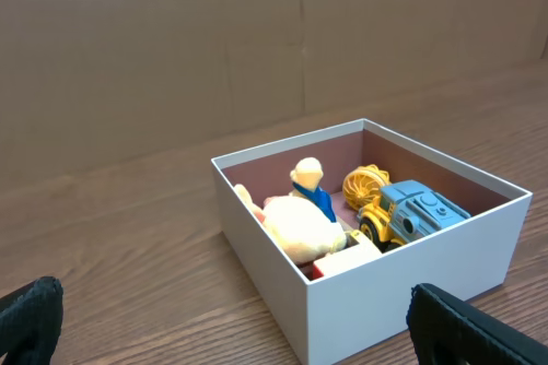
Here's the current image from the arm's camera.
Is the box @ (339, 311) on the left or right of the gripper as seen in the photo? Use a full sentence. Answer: To center on the box @ (339, 311), the arm must translate right.
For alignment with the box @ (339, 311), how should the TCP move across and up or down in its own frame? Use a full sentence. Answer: To center the box @ (339, 311) on the tool axis, the gripper moves 6.5 cm right and 10.8 cm down.
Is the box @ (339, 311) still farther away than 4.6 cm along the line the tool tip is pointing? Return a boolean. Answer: True
